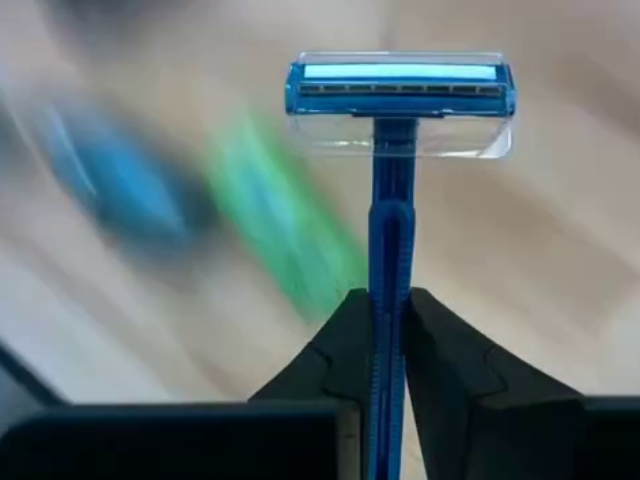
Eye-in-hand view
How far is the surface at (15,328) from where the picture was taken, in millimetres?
325 millimetres
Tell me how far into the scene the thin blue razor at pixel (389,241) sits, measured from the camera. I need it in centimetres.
9 centimetres
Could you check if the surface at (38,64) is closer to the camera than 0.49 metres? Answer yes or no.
Yes
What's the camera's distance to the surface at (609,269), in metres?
0.16 metres
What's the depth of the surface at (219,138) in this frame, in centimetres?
22 centimetres
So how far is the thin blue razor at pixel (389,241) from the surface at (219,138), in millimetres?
152 millimetres
